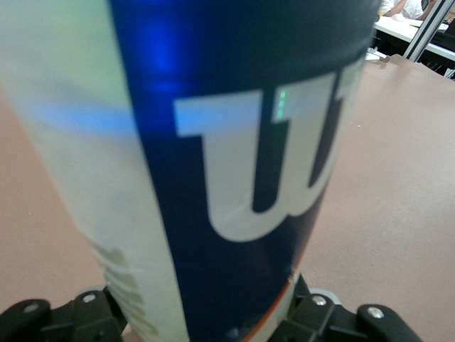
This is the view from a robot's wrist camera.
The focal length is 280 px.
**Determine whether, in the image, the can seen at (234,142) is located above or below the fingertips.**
In the image, the can seen at (234,142) is above the fingertips.

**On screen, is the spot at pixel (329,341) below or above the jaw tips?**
In the picture, the spot at pixel (329,341) is below the jaw tips.

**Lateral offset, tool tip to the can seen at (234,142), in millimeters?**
About 12 millimeters to the right, I think.

